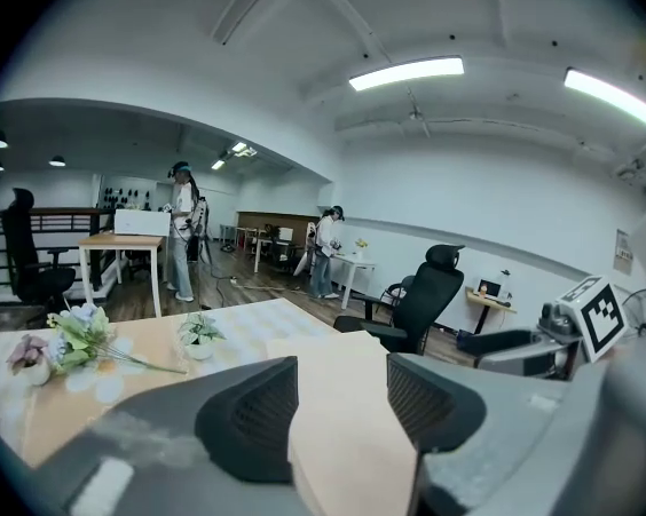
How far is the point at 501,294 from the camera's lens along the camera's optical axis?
56.62 inches

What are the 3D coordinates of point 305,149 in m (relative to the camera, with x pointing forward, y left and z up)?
(2.640, 0.319, 1.801)

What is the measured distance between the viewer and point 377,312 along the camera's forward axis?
2406mm

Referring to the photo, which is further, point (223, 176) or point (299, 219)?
point (223, 176)

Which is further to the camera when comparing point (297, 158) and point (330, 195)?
point (330, 195)

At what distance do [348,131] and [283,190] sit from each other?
233.6 cm

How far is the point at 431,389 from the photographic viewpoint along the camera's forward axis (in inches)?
2.17

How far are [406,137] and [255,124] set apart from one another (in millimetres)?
2326

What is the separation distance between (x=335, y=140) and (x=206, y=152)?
14.988 ft

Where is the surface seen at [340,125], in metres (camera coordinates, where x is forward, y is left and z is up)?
(2.849, -0.282, 2.524)

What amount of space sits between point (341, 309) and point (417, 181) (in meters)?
2.259

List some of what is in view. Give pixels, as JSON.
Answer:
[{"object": "beige box", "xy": [353, 458]}]

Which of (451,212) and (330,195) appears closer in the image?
(451,212)

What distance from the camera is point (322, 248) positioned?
98.98 inches

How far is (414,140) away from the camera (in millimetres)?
2321

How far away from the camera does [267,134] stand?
216.5cm

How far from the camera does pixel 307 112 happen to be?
2.471m

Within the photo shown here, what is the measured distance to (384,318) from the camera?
222.5 cm
